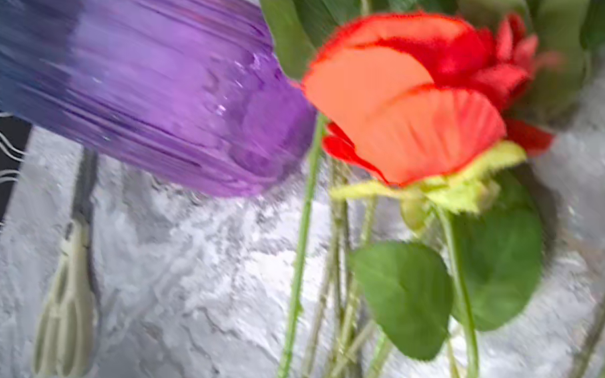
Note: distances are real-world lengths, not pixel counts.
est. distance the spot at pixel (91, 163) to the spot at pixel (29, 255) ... 11.7 cm
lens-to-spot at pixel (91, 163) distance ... 45.8 cm
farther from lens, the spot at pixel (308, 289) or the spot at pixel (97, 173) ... the spot at pixel (97, 173)
